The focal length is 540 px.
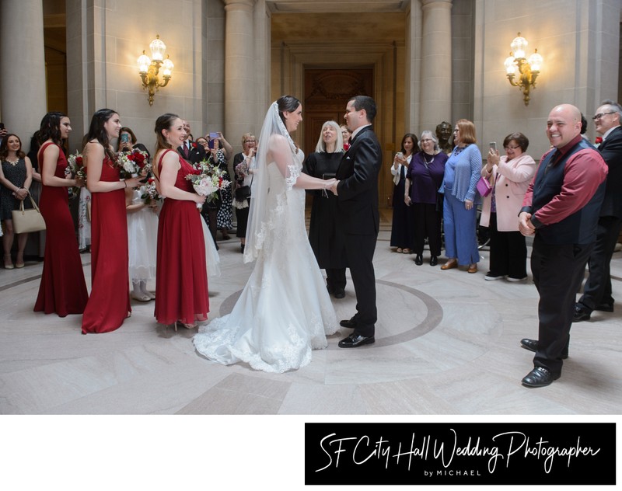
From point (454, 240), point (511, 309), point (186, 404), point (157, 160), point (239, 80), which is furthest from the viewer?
point (239, 80)

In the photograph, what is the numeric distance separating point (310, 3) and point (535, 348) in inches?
325

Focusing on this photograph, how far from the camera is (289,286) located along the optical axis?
408cm

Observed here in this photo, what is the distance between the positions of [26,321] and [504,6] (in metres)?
8.52

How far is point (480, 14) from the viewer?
9328mm

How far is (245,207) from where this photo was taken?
328 inches

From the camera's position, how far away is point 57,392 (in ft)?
11.2

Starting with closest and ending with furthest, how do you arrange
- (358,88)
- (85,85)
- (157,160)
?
(157,160) < (85,85) < (358,88)

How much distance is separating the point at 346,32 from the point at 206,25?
195 inches

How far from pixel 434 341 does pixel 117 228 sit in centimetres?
283

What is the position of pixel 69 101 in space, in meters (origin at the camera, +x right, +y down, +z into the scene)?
(-3.94, -2.35, 8.88)

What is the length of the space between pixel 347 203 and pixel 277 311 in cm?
96

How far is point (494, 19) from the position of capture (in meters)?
9.19

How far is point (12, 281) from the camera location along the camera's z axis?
21.1ft

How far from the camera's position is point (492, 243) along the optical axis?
21.8ft

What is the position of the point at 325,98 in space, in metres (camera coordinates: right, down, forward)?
(0.42, -4.30, 15.90)

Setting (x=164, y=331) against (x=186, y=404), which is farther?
(x=164, y=331)

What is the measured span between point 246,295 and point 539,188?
2296mm

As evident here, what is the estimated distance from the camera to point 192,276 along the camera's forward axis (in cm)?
450

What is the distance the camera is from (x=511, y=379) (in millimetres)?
3615

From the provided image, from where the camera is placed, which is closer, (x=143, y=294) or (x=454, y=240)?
(x=143, y=294)

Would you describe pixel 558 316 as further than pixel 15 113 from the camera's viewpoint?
No

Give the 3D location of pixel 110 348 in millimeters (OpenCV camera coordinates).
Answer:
(-1554, 796, 4211)
